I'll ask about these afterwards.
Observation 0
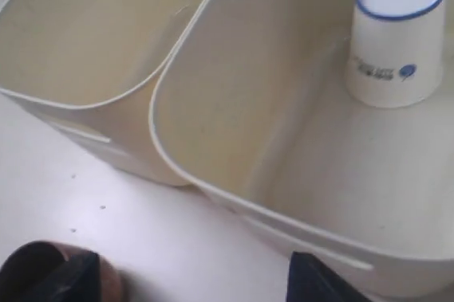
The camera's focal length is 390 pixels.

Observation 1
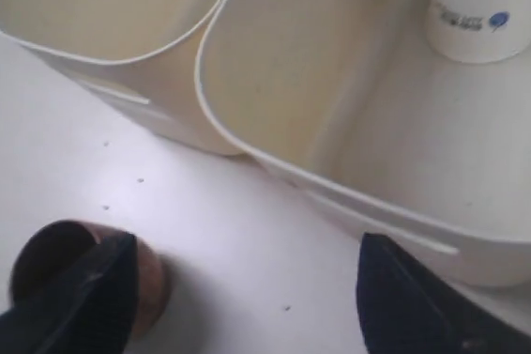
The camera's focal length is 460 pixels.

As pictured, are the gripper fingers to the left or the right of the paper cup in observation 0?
left
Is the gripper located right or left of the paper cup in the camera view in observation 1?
left
